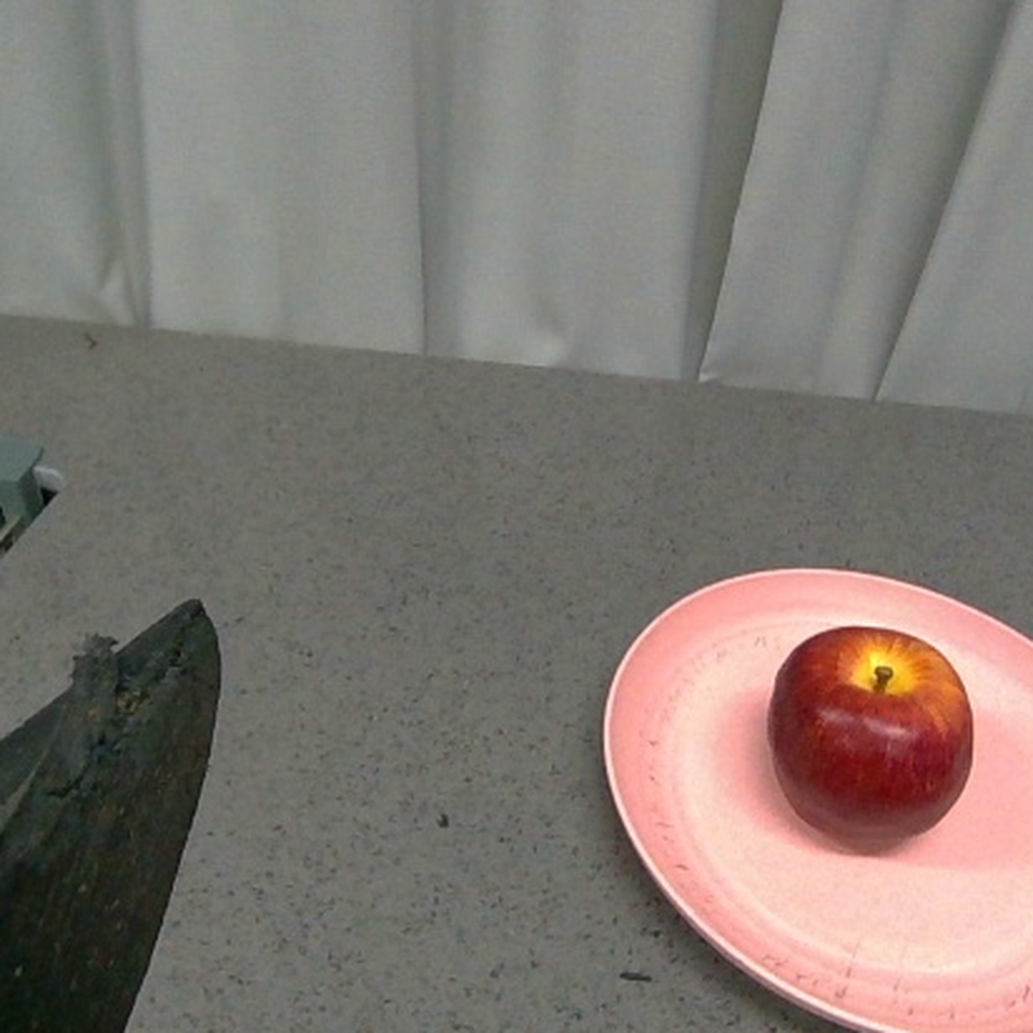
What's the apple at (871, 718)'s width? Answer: about 2.9in
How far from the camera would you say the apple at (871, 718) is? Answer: about 14.4in
